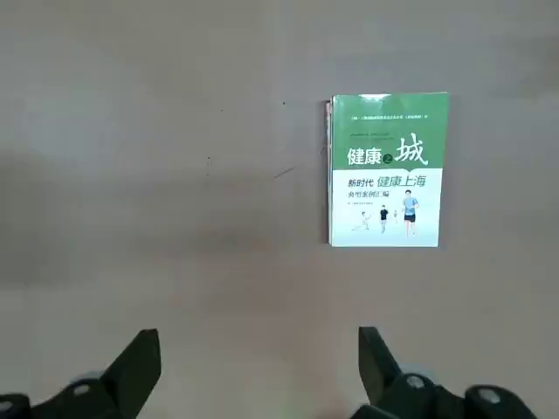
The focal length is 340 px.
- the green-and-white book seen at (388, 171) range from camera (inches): 20.8
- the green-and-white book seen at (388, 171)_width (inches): 7.1
